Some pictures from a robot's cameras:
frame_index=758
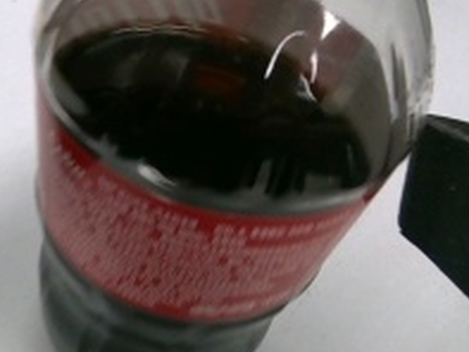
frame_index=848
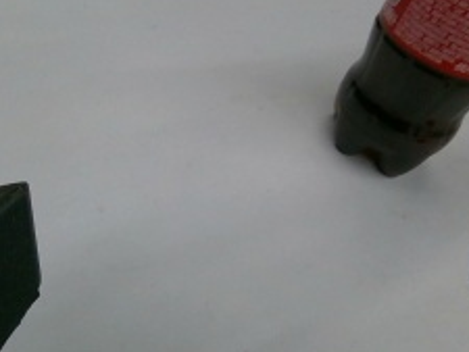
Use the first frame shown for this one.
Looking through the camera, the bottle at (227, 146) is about 6.5 cm away.
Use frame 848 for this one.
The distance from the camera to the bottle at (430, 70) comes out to 19.1 cm.
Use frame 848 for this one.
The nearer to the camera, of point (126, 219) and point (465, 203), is point (126, 219).
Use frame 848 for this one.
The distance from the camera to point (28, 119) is 19.5 cm.
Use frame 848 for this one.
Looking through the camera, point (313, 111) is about 25.2 cm away.
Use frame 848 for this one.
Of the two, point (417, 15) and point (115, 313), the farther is point (417, 15).
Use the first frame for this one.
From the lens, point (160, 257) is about 7.2 cm away.
